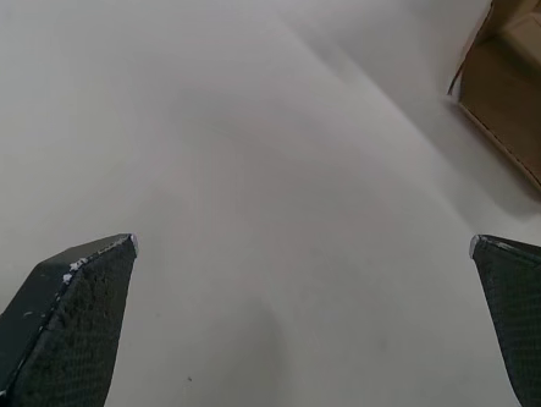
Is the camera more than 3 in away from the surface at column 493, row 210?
Yes.

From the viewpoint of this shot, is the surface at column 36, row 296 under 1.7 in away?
No.

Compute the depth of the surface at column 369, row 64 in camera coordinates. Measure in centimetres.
Maybe 17.9 cm.

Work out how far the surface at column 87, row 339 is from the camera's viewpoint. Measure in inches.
The camera is 2.9 in from the surface at column 87, row 339.

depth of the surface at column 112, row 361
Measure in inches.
I'd estimate 3.3 in.

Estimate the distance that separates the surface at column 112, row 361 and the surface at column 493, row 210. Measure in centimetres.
I get 13.0 cm.

